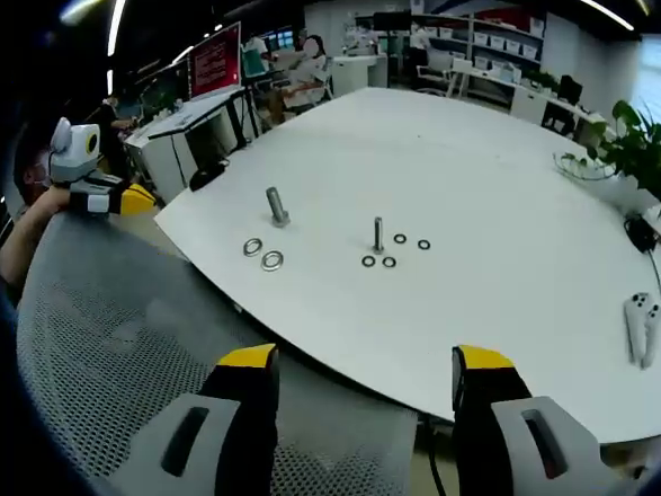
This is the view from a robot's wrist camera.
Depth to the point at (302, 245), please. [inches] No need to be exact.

around 14 inches

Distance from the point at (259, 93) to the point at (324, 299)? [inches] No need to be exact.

around 126 inches

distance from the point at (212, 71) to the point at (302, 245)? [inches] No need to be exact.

around 31 inches

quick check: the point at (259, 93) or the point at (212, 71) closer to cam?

the point at (212, 71)

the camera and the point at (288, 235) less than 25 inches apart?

yep

